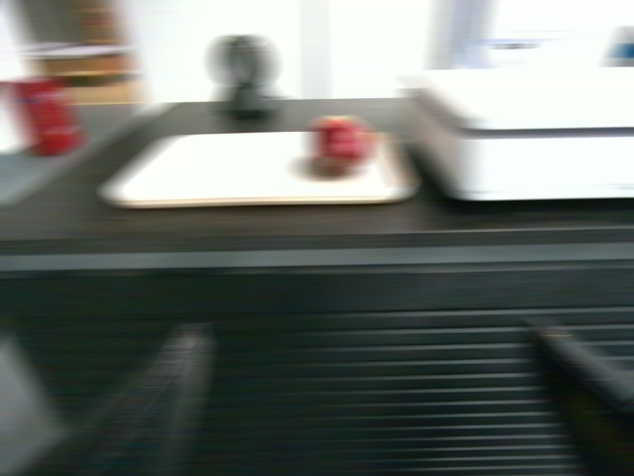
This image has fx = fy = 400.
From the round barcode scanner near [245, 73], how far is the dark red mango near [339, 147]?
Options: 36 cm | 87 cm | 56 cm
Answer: 36 cm
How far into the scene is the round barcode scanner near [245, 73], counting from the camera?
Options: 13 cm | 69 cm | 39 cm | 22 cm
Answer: 69 cm
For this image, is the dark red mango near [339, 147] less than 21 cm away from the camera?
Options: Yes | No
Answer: No
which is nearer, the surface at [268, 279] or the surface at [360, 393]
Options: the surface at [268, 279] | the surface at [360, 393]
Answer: the surface at [268, 279]
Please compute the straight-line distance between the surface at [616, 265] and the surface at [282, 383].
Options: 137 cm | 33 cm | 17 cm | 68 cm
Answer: 33 cm
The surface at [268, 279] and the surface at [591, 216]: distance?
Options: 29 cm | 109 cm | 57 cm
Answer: 29 cm
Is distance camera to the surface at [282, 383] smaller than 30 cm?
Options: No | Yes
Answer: No
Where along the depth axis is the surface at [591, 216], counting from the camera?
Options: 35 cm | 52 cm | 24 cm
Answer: 35 cm
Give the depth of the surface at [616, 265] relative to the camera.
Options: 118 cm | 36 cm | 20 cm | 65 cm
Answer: 36 cm
